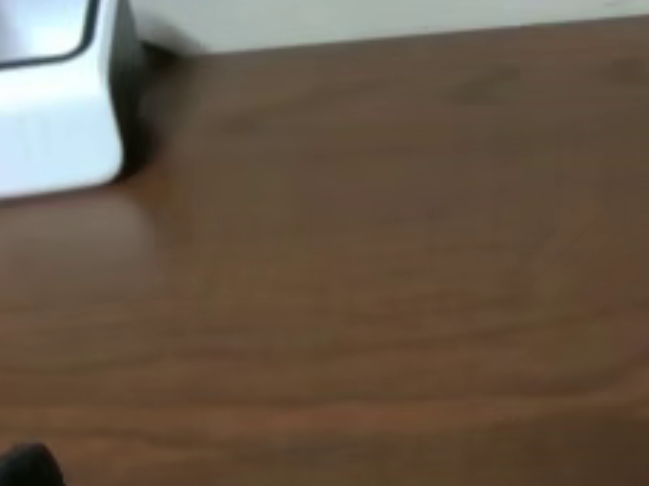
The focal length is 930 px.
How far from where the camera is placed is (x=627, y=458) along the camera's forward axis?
0.30 m

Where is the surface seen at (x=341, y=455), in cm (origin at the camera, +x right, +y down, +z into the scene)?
(0.8, 7.3, 32.9)

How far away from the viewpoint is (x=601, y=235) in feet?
1.31

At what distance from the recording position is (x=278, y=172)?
1.630 feet

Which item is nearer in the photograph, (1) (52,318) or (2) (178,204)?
(1) (52,318)

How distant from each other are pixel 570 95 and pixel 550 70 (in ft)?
0.12

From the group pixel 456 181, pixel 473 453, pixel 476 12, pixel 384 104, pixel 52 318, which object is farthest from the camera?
pixel 476 12

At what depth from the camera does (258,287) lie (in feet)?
1.37

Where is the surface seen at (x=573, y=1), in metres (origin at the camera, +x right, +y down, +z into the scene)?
(0.161, -0.157, 0.578)

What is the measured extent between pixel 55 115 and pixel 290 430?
0.740 feet

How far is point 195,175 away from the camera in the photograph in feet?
1.67

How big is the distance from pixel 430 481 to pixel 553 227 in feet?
0.48

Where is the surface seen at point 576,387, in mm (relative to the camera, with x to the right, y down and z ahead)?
(92, 53, 331)

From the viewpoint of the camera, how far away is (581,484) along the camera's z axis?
0.30 metres

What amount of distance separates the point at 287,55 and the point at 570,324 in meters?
0.33

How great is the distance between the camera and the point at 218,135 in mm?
541

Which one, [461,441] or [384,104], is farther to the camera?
[384,104]

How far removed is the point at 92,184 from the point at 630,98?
292 millimetres

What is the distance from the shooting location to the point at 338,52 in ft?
2.00

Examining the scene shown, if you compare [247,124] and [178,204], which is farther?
[247,124]

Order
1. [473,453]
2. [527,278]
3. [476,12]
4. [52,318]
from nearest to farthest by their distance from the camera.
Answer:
[473,453] → [527,278] → [52,318] → [476,12]

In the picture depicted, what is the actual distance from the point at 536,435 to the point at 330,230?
16.1 centimetres

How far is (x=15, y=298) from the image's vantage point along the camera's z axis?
0.45 m
